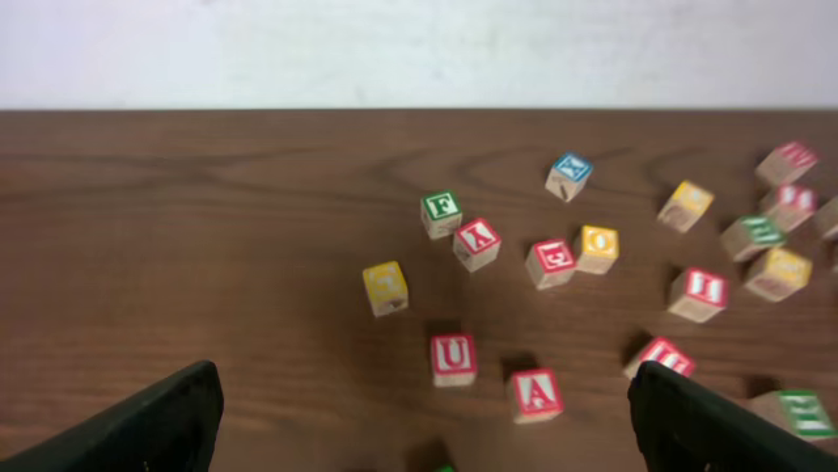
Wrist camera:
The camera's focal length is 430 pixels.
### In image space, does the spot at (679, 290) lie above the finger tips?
Yes.

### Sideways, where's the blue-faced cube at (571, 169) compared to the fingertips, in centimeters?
Looks like 14.6 cm right.

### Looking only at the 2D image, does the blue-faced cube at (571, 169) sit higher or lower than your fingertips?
The blue-faced cube at (571, 169) is higher in the 2D image.

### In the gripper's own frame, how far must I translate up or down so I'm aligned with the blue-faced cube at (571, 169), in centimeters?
Go 5.2 cm down.

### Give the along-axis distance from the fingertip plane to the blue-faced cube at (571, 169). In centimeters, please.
Approximately 33.2 cm.

